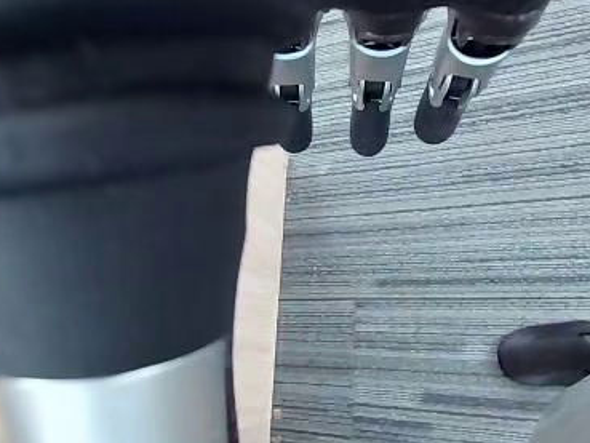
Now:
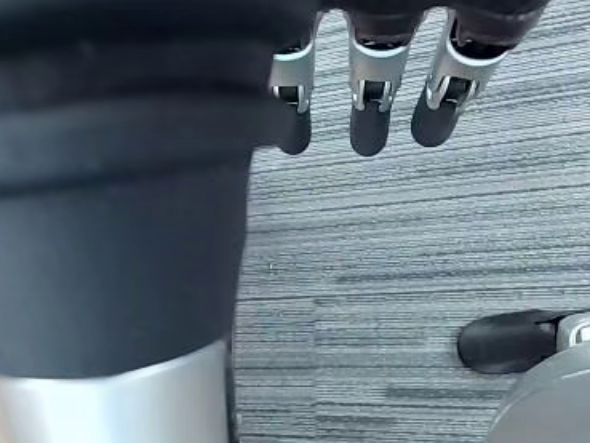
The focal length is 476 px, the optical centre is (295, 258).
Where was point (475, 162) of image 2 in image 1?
[524, 167]
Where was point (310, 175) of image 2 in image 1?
[357, 179]
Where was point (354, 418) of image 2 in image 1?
[389, 421]
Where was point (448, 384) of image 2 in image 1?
[487, 393]
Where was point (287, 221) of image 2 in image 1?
[331, 224]
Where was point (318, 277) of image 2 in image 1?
[360, 280]
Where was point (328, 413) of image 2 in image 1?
[364, 414]
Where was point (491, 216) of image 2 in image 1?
[539, 223]
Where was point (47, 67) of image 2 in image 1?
on the gripper
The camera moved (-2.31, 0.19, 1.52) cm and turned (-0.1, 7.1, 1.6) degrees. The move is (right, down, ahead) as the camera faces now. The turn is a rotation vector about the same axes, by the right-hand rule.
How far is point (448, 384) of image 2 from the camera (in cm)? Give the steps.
Same point in image 1: (487, 393)
Lens distortion: small
With the camera's turn undone = (487, 393) rotated by (0.1, -7.1, -1.6) degrees = (425, 382)
Disparity in x = 425 - 448 = -23 px
Pixels from centre = 425 - 295 = 130 px
Depth = (focal length * move right - pixels from centre * move ahead) / disparity = (476 * (-2.31) - 130 * 1.52) / (-23) = (-1099.56 - 197.6) / (-23) = -1297.16 / (-23) = 56.4 cm
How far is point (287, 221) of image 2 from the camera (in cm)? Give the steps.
Same point in image 1: (331, 224)
Lens distortion: small
With the camera's turn undone = (331, 224) rotated by (0.1, -7.1, -1.6) degrees = (271, 223)
Disparity in x = 271 - 287 = -16 px
Pixels from centre = 271 - 295 = -24 px
Depth = (focal length * move right - pixels from centre * move ahead) / disparity = (476 * (-2.31) - (-24) * 1.52) / (-16) = (-1099.56 - (-36.48)) / (-16) = -1063.08 / (-16) = 66.4 cm
